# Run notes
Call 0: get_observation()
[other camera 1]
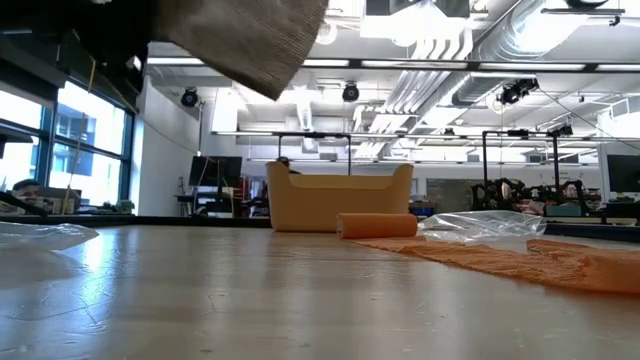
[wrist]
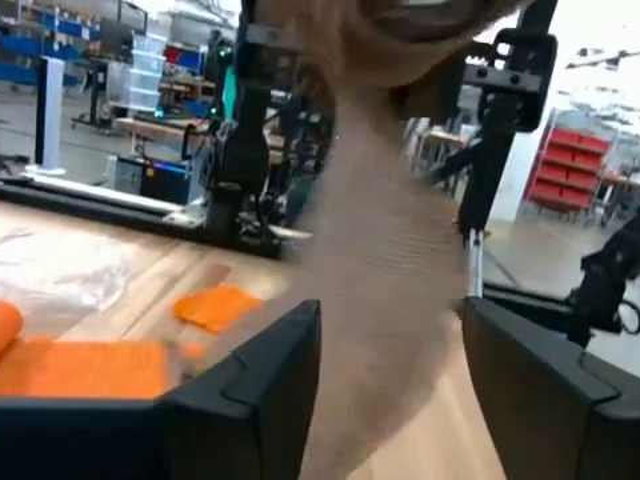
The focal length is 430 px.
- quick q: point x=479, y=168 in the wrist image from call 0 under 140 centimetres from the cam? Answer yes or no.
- yes
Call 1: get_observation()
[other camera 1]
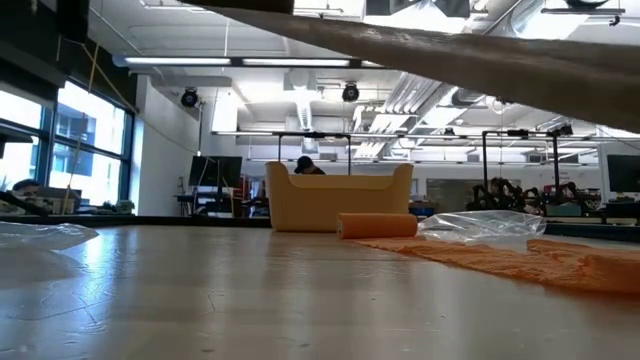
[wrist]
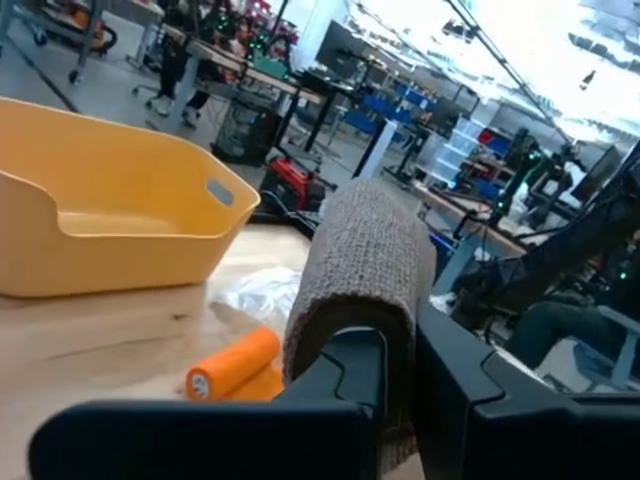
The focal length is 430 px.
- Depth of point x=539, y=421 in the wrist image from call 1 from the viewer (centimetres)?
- roughly 4.0 centimetres
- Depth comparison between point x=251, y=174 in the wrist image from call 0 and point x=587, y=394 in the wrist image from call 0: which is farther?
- point x=251, y=174 in the wrist image from call 0
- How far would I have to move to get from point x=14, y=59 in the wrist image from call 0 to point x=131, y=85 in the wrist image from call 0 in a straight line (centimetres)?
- roughly 135.7 centimetres
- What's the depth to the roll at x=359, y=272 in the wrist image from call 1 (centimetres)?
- roughly 9.3 centimetres
